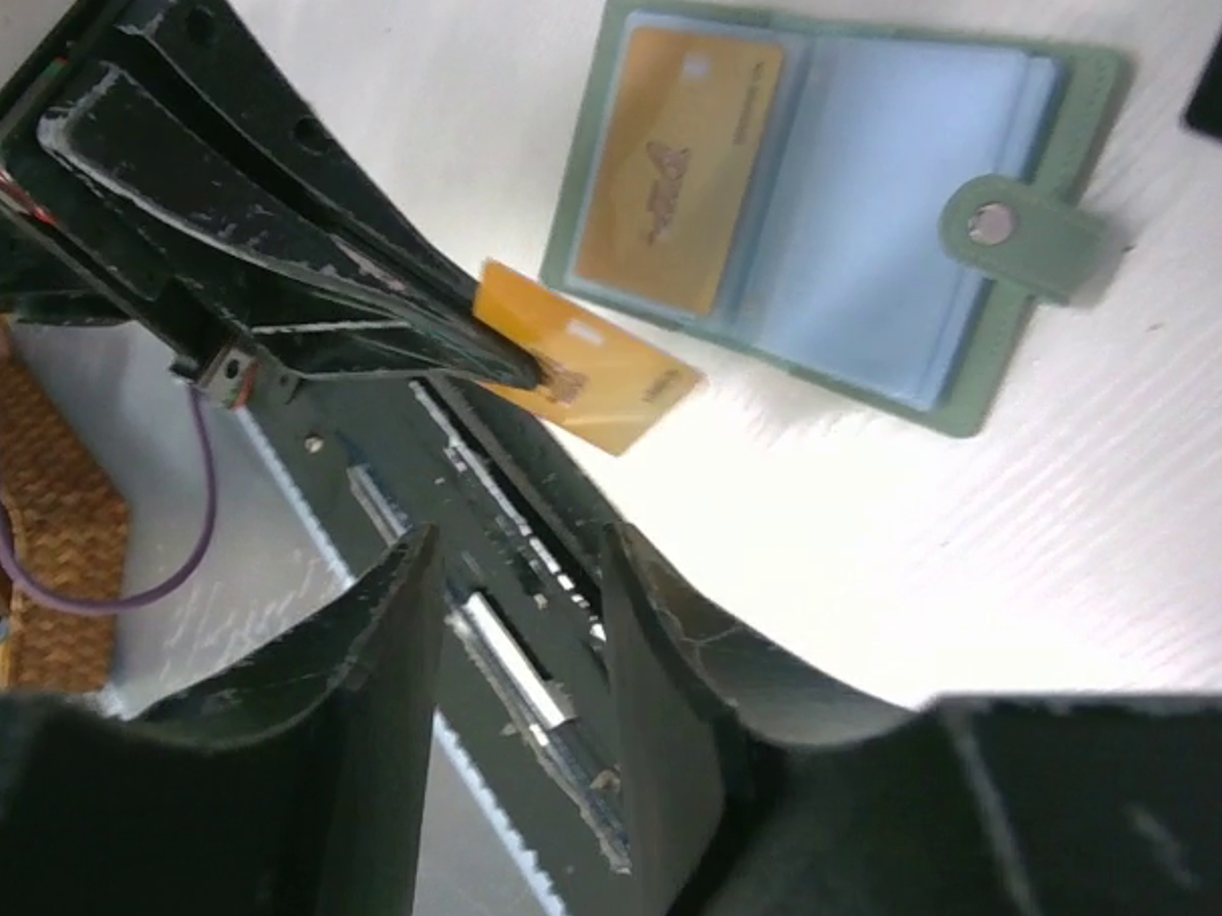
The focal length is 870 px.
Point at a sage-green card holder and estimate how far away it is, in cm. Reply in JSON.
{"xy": [820, 216], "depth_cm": 26.1}
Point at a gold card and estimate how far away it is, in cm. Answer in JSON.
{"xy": [695, 85], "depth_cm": 27.9}
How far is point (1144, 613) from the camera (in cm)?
22.2
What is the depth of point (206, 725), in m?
0.065
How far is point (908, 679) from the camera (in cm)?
26.7
